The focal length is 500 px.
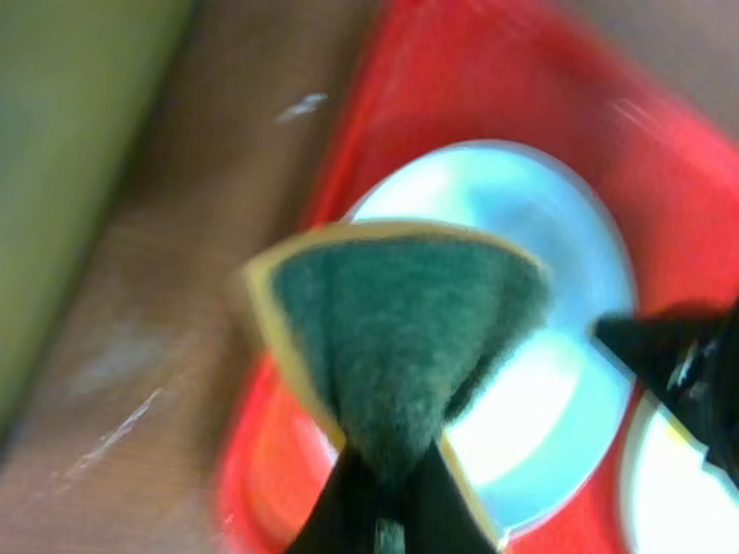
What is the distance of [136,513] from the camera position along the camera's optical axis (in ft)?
0.645

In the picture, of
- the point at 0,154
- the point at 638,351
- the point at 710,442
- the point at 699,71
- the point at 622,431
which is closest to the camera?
the point at 0,154

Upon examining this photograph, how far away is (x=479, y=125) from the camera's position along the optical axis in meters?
0.255

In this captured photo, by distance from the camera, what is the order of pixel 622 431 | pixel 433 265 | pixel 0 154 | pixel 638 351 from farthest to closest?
pixel 622 431 > pixel 638 351 > pixel 0 154 > pixel 433 265

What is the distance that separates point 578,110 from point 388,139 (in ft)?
0.408

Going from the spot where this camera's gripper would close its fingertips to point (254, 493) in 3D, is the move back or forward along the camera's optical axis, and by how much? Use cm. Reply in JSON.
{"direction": "forward", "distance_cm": 11.7}

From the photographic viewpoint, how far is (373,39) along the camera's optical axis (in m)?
0.236

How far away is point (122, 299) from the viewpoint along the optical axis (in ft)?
0.640

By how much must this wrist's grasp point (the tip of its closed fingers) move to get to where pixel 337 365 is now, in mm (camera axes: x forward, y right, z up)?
(-16, -9, 20)

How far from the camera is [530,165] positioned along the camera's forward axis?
266 mm

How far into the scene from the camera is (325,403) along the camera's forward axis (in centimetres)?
7.9

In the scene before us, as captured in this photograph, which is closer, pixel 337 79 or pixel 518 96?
pixel 337 79

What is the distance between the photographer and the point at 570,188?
27.7 centimetres

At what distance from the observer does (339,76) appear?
0.751ft

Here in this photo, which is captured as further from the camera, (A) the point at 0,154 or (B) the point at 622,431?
(B) the point at 622,431

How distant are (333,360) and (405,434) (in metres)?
0.016

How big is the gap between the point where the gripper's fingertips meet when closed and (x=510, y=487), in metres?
0.197

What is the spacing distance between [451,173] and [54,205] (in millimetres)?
169

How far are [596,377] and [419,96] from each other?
186 mm

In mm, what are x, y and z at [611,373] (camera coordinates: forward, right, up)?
(284, 142, -56)

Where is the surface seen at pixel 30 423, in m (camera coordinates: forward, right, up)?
(0.184, -0.121, -0.053)

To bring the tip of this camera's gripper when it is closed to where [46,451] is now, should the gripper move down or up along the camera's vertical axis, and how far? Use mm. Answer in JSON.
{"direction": "down", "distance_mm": 29}

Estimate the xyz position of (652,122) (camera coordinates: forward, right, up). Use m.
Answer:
(0.304, 0.178, 0.097)

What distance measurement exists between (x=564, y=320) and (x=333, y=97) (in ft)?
0.560

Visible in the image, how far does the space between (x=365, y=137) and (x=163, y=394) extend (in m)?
0.140

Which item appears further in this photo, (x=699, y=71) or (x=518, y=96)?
(x=699, y=71)

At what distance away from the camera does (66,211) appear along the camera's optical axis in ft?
0.610
